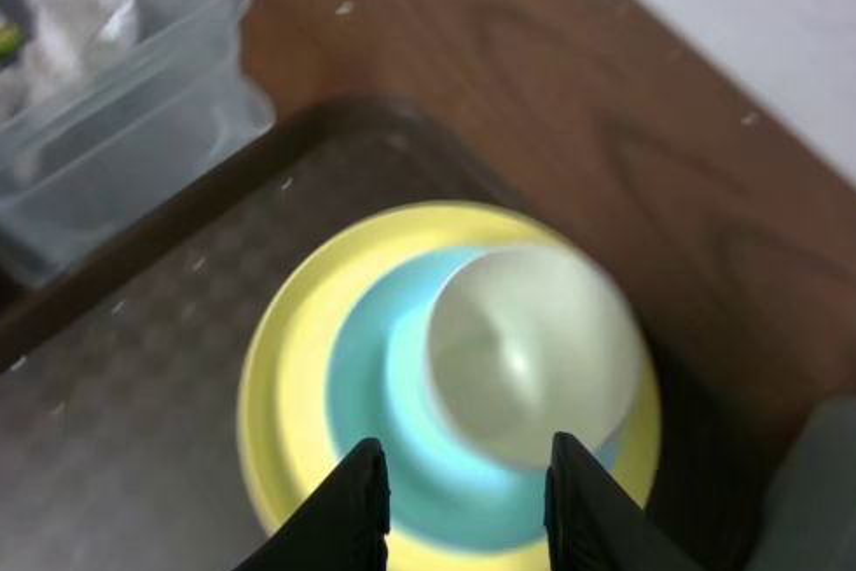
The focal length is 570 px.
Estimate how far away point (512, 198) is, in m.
0.312
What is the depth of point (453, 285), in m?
0.191
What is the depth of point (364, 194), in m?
0.296
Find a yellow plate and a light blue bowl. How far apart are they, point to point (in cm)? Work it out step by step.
Yellow plate: at (289, 454), depth: about 24.1 cm
Light blue bowl: at (467, 500), depth: about 23.2 cm
Difference in the image plane: about 7.7 cm
Depth difference = 24.1 - 23.2 = 0.9 cm
Total distance = sqrt(difference in the image plane^2 + depth difference^2) = sqrt(7.7^2 + 0.9^2) = 7.8 cm
